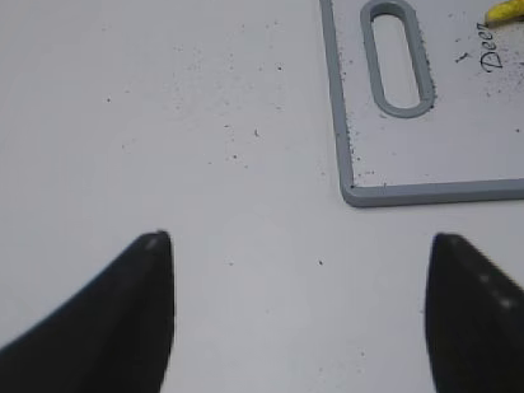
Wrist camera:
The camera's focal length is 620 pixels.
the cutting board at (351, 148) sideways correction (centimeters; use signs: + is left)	-3.6
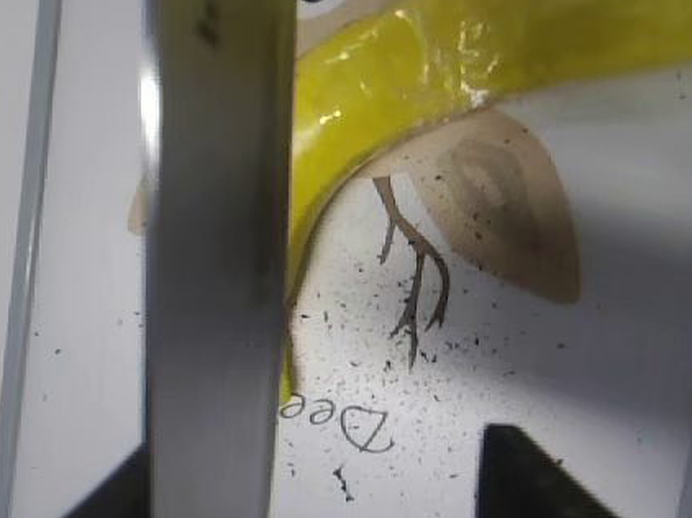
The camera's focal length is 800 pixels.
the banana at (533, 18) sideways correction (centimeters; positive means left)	-4.9
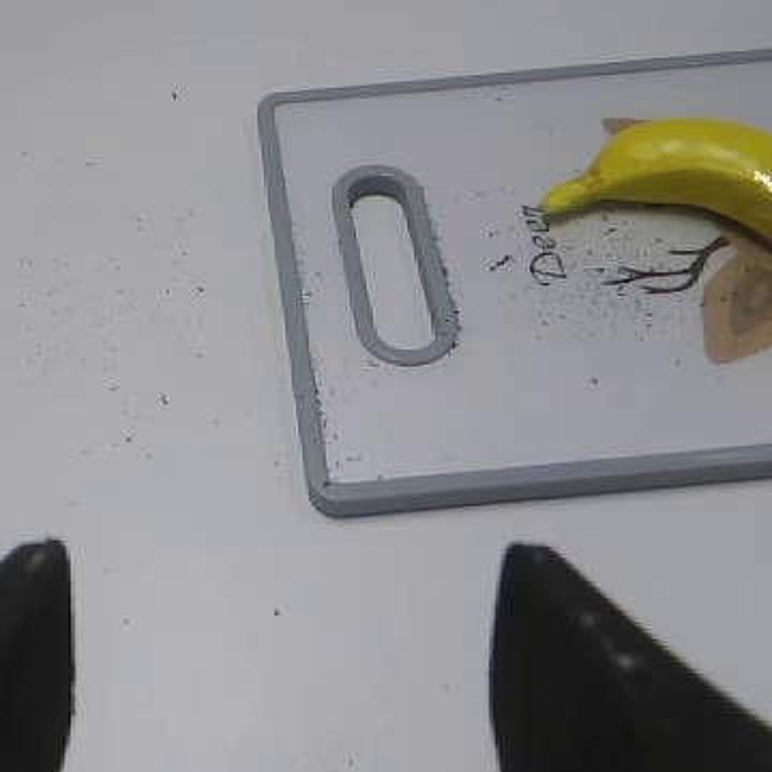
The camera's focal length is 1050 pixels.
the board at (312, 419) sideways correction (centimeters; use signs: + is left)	-1.4
